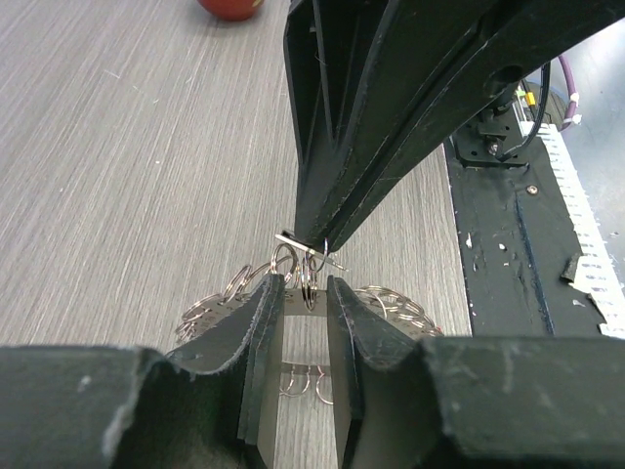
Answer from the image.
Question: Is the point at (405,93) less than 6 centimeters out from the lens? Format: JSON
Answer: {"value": false}

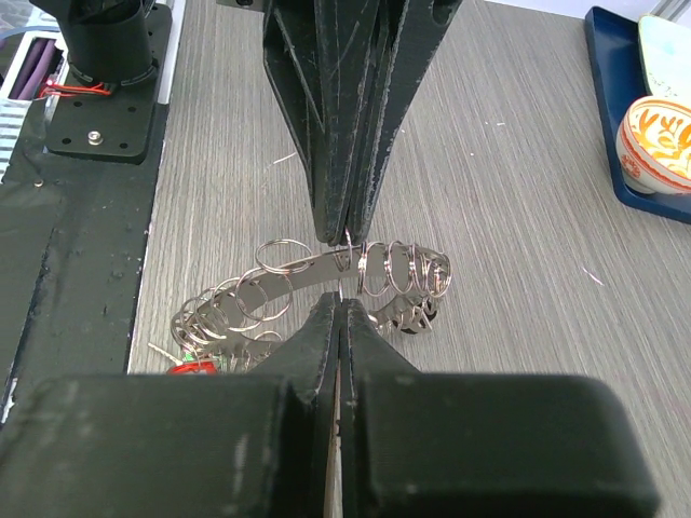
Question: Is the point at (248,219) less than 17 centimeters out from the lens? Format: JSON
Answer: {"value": false}

